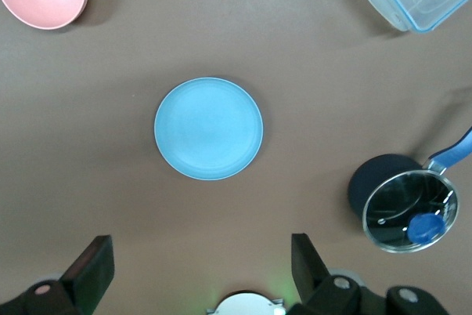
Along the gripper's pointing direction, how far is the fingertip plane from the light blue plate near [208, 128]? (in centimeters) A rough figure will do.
42 cm
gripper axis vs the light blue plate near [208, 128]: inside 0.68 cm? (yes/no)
no
